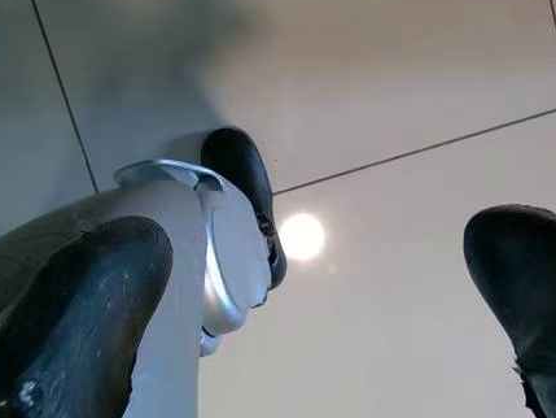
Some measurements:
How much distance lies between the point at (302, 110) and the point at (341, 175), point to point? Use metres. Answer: Approx. 0.093 metres
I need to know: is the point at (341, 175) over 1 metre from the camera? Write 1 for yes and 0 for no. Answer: 0
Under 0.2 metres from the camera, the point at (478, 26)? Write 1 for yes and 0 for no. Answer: 0
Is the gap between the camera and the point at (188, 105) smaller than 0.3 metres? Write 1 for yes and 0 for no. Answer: 0
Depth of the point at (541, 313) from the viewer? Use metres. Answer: Approx. 0.081 metres
